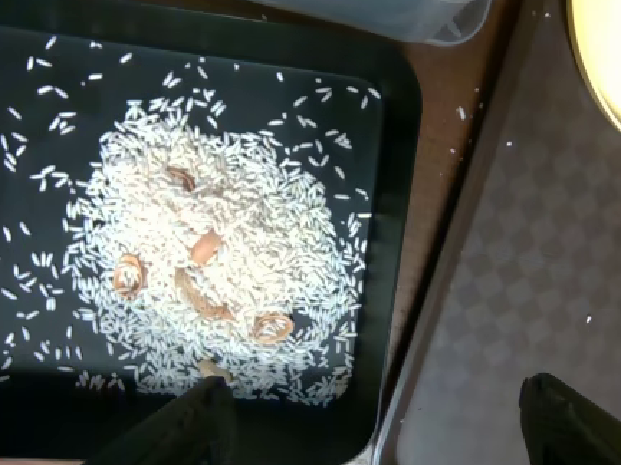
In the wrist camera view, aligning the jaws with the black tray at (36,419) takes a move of 6 inches left and 4 inches down.
